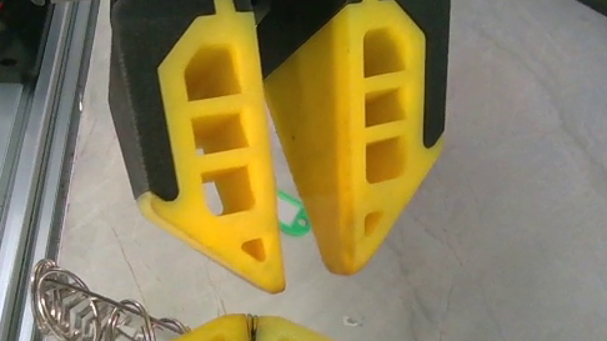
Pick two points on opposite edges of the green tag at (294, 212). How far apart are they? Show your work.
Actual size ≈ 2.5 cm
Edges: (294, 196), (294, 236)
Size in the image = 236 − 196 = 40 px
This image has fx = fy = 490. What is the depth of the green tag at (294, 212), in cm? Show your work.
Depth = focal length × actual size / size in the image = 490 × 2.5 / 40 = 30.6 cm
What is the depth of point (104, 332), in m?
0.25
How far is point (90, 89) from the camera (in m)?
0.33
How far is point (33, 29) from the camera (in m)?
0.34
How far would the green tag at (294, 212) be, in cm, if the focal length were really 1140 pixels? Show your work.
Depth = focal length × actual size / size in the image = 1140 × 2.5 / 40 = 71.2 cm
